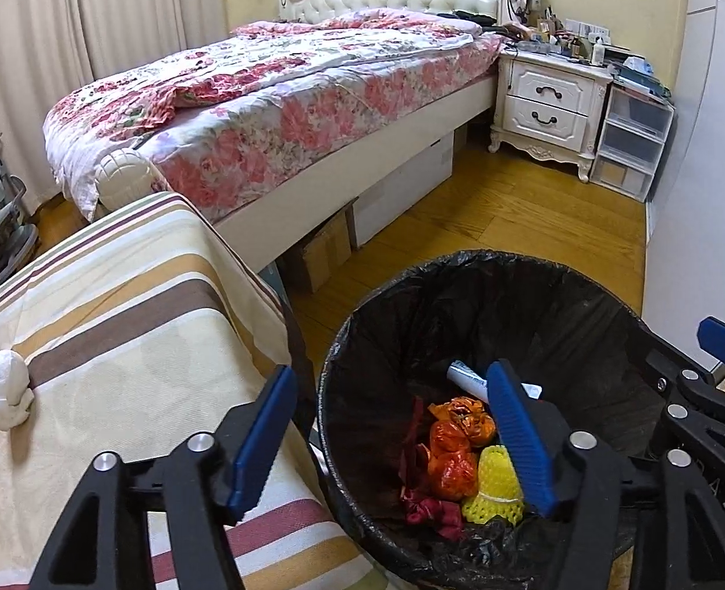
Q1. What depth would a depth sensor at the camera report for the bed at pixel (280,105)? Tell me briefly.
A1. Approximately 61.6 cm.

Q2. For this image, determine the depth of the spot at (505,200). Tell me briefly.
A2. It's 132.1 cm away.

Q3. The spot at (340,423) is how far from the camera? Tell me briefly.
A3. The depth is 22.0 cm.

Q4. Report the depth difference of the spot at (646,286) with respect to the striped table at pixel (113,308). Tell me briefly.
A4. Estimated 70.8 cm.

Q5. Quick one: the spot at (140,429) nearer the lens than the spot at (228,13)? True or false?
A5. true

